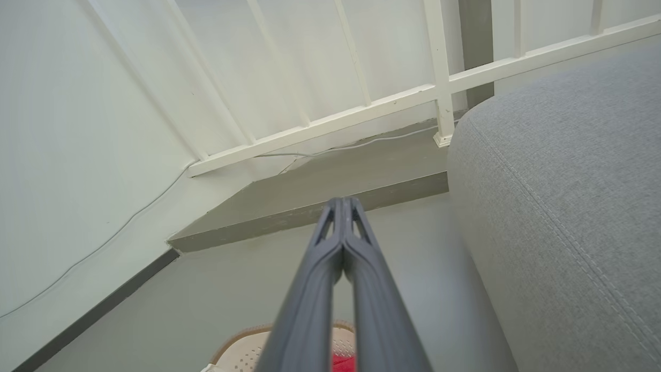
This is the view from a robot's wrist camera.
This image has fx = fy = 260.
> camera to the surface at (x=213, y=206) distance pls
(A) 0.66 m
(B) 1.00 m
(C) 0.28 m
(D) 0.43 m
(B)
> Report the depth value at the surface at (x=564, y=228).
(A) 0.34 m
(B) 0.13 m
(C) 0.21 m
(C)
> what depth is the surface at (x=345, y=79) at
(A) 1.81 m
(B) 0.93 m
(B)
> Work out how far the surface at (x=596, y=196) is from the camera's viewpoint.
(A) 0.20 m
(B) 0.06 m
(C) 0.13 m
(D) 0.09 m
(A)
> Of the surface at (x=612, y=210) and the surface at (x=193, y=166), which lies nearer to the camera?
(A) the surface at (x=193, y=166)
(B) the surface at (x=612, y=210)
(B)
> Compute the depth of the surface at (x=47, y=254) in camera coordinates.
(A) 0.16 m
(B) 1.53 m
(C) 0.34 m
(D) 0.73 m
(D)
